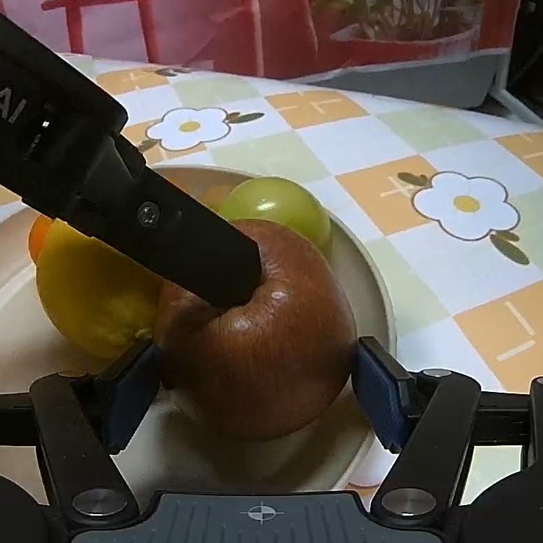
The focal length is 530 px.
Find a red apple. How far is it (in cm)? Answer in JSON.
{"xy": [258, 370], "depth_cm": 11.4}
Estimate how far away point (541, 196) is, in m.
0.255
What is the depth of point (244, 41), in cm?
90.9
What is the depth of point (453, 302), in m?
0.209
